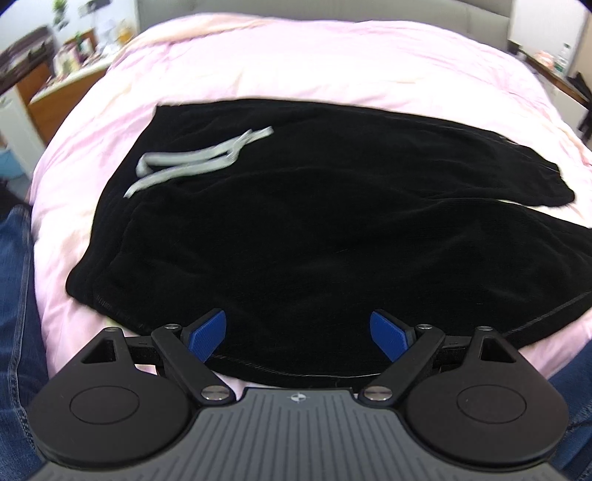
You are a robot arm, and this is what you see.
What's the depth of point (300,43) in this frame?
640 millimeters
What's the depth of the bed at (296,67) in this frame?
554 millimeters
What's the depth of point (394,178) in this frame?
365 millimeters
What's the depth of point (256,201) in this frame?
316 millimeters
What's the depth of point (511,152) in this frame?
445 millimeters
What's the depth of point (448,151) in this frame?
418 millimeters
